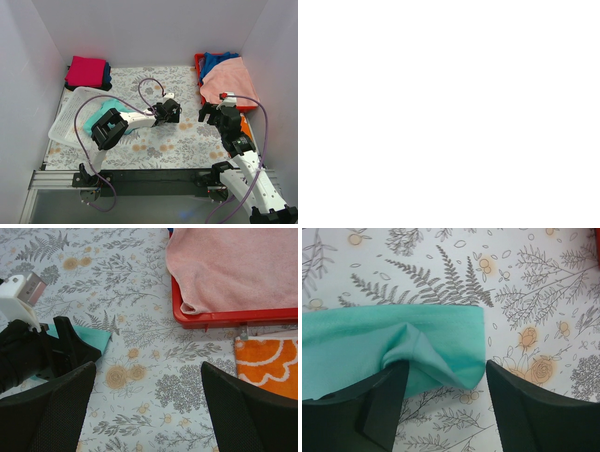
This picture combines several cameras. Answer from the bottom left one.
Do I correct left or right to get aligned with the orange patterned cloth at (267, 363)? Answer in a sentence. For alignment with the orange patterned cloth at (267, 363), the direction of travel is right.
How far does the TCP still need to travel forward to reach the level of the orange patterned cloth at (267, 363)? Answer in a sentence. In the pointing direction, the distance still to close between the jaws and the orange patterned cloth at (267, 363) is 8.7 centimetres.
